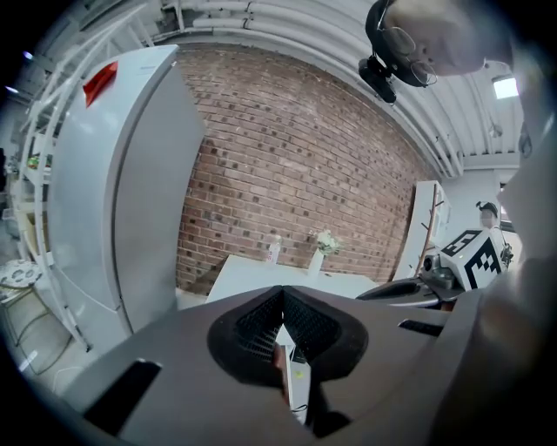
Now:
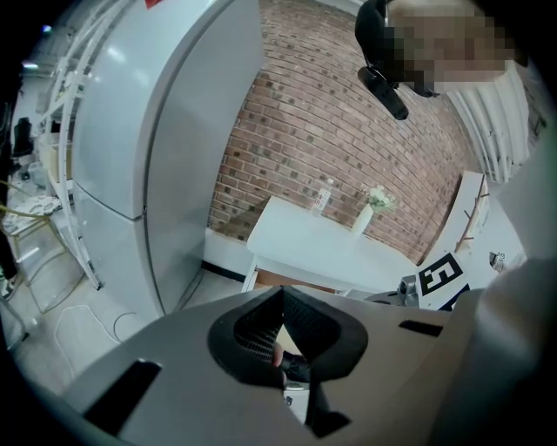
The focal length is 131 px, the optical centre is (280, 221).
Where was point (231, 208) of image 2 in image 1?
[195, 269]
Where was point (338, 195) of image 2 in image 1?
[291, 243]
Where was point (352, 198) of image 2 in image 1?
[305, 243]
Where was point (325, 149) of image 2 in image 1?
[271, 206]
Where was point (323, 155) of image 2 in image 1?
[270, 212]
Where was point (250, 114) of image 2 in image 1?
[199, 183]
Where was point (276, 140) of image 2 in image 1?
[225, 205]
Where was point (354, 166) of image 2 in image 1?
[301, 215]
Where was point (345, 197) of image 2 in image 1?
[298, 243]
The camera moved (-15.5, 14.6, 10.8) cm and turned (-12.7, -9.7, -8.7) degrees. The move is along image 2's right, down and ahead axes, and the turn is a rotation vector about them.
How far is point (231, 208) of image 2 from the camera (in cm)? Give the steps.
In image 1: (195, 269)
Lens distortion: too large to triangulate
Depth ≈ 82.5 cm
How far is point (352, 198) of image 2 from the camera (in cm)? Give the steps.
In image 1: (305, 243)
Lens distortion: too large to triangulate
Depth ≈ 81.2 cm
